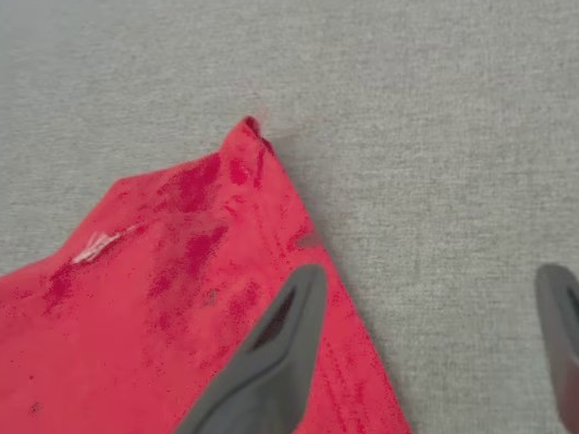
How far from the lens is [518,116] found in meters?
0.178

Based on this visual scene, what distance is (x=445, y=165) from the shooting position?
0.180 meters

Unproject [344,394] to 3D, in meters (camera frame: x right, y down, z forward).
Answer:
(0.016, 0.052, 0.154)

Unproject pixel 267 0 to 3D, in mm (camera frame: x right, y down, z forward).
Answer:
(-9, -105, 274)

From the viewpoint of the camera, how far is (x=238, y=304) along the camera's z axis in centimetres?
18.0

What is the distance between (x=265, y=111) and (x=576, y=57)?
12.4 cm

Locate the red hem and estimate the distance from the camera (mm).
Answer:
(340,386), 156 mm

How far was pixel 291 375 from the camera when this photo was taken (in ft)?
0.270

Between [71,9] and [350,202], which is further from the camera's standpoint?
[71,9]

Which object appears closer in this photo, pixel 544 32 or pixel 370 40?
pixel 544 32

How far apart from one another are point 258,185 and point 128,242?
0.052 metres

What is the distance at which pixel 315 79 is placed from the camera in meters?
0.227

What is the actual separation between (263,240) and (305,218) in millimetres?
16

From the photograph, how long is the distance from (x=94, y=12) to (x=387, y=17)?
180mm

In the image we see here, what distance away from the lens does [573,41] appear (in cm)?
18.6

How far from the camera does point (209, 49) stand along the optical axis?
0.877 feet

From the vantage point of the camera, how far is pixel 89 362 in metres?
0.195

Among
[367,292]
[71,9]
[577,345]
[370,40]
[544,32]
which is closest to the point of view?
[577,345]
